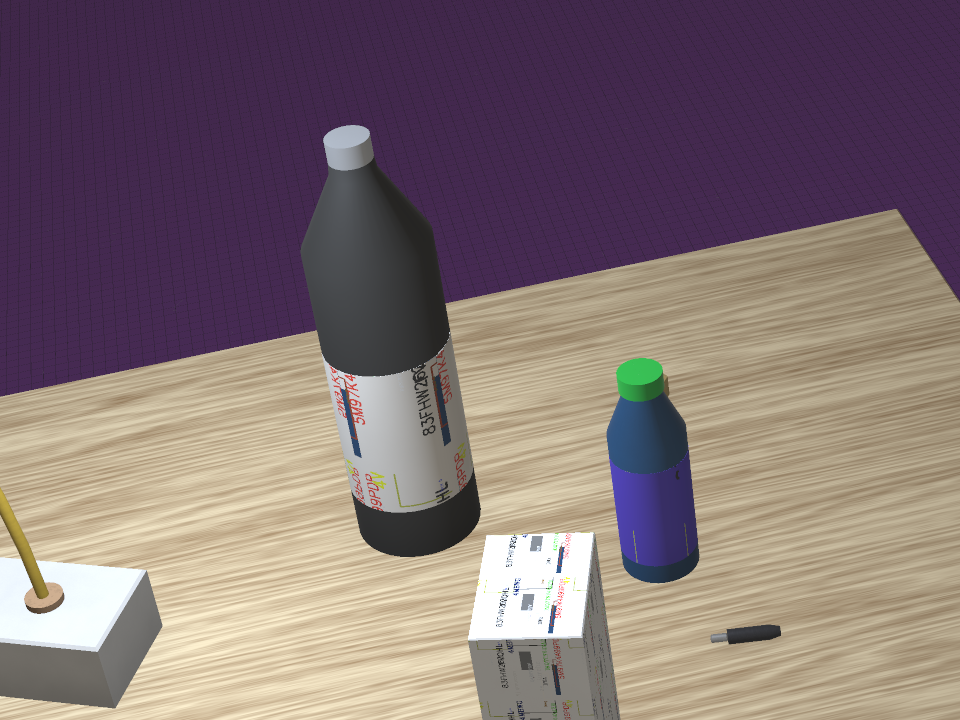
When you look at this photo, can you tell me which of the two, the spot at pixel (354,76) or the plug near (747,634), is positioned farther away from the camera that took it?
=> The spot at pixel (354,76).
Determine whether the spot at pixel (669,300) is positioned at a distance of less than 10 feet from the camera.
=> Yes.
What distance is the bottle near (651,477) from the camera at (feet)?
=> 4.7 feet.
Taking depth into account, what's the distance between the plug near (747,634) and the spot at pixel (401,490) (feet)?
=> 0.8 feet.
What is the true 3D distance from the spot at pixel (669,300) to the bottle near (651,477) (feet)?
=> 1.2 feet.
